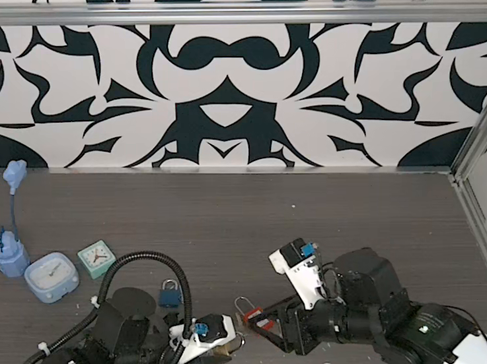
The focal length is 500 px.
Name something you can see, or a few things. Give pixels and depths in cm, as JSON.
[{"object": "blue flower toy", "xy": [10, 258], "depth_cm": 99.9}]
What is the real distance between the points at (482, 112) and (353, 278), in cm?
80.4
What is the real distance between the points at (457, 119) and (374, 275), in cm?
79.1
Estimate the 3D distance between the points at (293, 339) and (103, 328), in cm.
24.7
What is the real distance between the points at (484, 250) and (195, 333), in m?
0.834
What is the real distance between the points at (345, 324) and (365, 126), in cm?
70.8
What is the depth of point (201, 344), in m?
0.643
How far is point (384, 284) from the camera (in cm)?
58.0
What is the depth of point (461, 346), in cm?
53.2
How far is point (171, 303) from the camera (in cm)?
100.6
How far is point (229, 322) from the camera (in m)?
0.667
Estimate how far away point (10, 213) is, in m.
0.946
